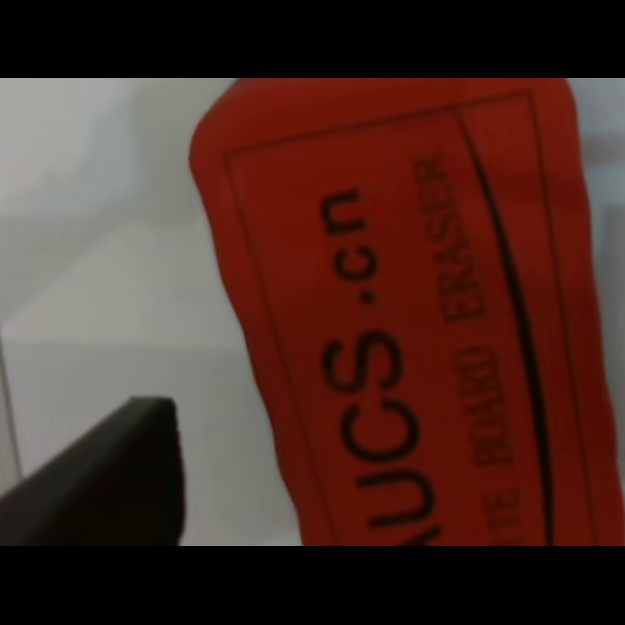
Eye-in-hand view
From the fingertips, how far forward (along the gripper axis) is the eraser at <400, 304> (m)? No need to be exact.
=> 0.01 meters along the approach axis.
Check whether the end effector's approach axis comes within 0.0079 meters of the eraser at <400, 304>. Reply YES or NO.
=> NO
